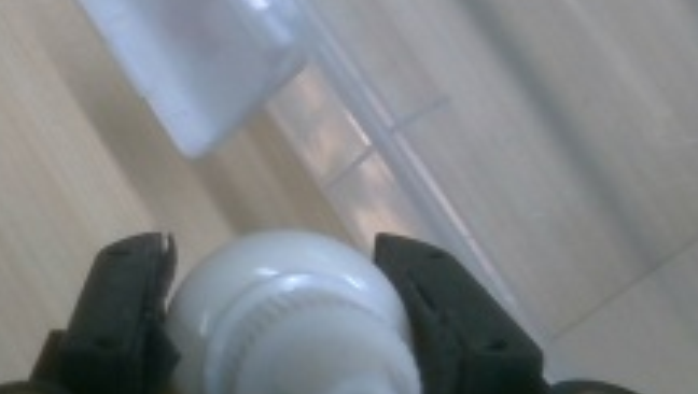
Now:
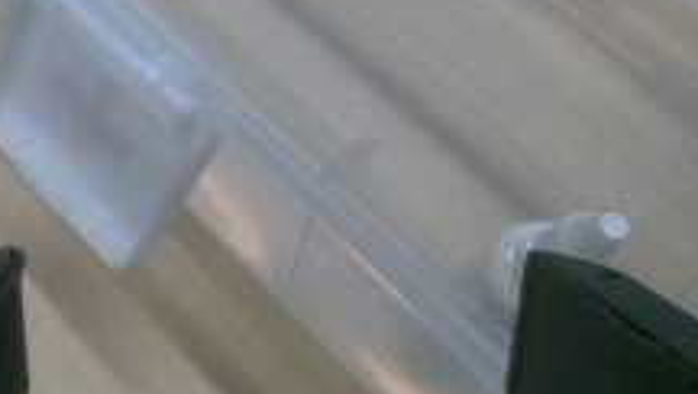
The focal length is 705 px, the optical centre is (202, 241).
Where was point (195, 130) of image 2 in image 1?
[286, 57]
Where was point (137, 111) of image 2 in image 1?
[232, 19]
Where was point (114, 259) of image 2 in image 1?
[187, 147]
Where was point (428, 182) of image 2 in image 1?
[482, 99]
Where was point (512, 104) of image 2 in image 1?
[583, 32]
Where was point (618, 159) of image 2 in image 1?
[669, 106]
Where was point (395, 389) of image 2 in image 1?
hidden
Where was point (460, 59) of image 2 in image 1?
out of view
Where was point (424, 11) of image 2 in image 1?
out of view
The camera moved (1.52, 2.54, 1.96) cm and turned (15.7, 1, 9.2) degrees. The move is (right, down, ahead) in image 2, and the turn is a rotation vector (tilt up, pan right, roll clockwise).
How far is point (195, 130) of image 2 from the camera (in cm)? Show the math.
Match in image 1: (286, 57)
Lens distortion: small
With the camera's turn undone = (286, 57) rotated by (-15.7, -1, -9.2) degrees = (257, 244)
Disparity in y = 244 - 130 = 114 px
Pixels from centre = 244 - 241 = 3 px
Depth = (focal length * move down - pixels from centre * move ahead) / disparity = (705 * 2.54 - 3 * 1.96) / 114 = (1790.7 - 5.88) / 114 = 1784.82 / 114 = 15.7 cm
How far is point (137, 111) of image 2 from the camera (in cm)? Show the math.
Match in image 1: (232, 19)
Lens distortion: small
With the camera's turn undone = (232, 19) rotated by (-15.7, -1, -9.2) degrees = (199, 218)
Disparity in y = 218 - 111 = 107 px
Pixels from centre = 218 - 241 = -23 px
Depth = (focal length * move down - pixels from centre * move ahead) / disparity = (705 * 2.54 - (-23) * 1.96) / 107 = (1790.7 - (-45.08)) / 107 = 1835.78 / 107 = 17.2 cm
